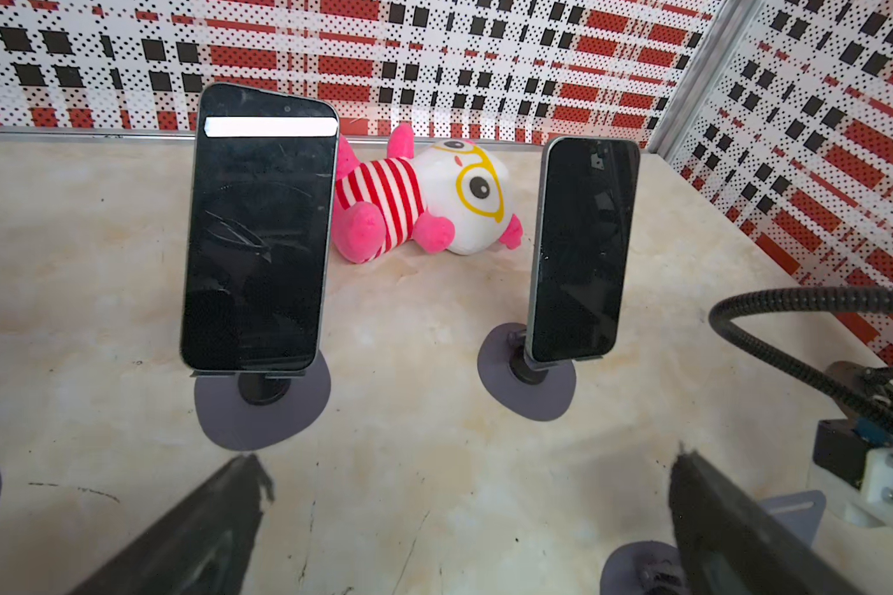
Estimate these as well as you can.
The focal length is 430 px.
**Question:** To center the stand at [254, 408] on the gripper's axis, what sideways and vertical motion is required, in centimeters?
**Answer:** Left 13.6 cm, then down 13.5 cm

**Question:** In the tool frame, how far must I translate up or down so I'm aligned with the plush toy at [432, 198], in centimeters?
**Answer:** Down 5.9 cm

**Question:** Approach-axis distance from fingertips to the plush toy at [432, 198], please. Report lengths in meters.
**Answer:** 0.303 m

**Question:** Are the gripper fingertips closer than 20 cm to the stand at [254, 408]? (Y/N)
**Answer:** N

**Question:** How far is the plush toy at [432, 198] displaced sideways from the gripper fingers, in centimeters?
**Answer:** Left 2.5 cm

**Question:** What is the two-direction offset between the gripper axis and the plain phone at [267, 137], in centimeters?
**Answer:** Left 10.5 cm, then up 2.8 cm

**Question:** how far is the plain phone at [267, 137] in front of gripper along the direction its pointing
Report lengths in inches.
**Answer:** 6.8 in

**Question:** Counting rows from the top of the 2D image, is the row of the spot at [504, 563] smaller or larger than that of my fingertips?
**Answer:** Larger

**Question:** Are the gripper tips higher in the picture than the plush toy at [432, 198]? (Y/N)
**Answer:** N

